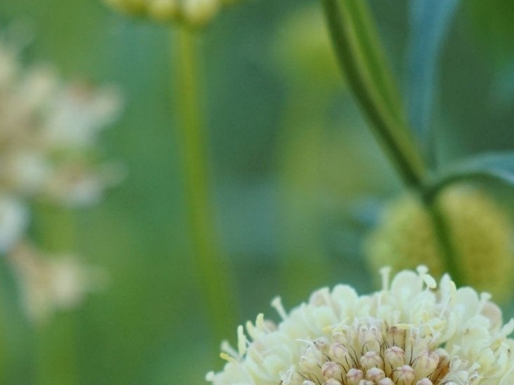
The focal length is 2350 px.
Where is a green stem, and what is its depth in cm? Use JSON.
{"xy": [201, 183], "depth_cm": 38.2}
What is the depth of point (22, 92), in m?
0.418
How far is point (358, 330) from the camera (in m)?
0.295
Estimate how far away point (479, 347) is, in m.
0.292
